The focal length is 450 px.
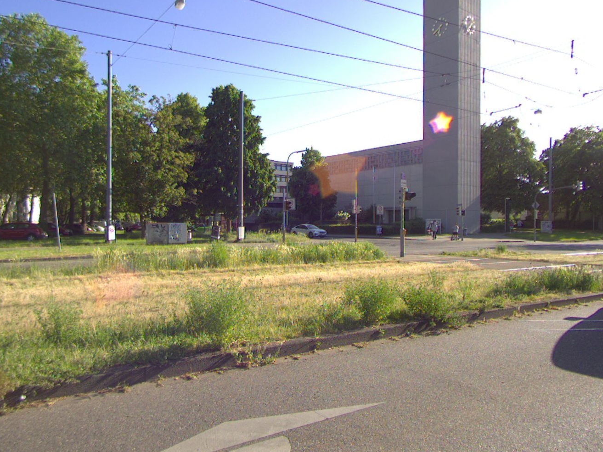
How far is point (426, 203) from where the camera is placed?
6161 centimetres

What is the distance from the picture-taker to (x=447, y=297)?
25.7 feet

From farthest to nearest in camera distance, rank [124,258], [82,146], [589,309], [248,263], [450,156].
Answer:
[450,156], [82,146], [248,263], [124,258], [589,309]

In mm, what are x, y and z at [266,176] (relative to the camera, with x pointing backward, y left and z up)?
(-50340, 4028, 5314)

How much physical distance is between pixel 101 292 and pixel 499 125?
239 feet

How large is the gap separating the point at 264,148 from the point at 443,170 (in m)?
24.2

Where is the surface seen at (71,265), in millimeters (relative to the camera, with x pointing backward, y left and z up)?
(-10896, 5829, -974)

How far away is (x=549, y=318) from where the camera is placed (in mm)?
7177

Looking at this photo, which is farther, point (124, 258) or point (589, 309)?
point (124, 258)

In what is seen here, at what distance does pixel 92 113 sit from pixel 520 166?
58.8 meters

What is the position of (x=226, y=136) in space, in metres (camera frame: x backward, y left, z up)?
(-46.99, 8.02, 9.14)

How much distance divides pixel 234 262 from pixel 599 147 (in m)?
68.9

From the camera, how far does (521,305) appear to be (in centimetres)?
782

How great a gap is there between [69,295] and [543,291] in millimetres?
8419

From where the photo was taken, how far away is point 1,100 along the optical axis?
1233 inches

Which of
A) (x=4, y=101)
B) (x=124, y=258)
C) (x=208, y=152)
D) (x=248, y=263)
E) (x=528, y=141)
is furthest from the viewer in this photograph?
(x=528, y=141)

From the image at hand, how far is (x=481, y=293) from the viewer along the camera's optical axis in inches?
318

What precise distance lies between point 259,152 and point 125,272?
131 feet

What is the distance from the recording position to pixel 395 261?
15.2m

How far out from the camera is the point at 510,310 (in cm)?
756

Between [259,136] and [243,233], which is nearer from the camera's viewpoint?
[243,233]

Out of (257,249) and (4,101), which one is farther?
(4,101)

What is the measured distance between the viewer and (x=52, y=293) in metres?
7.52
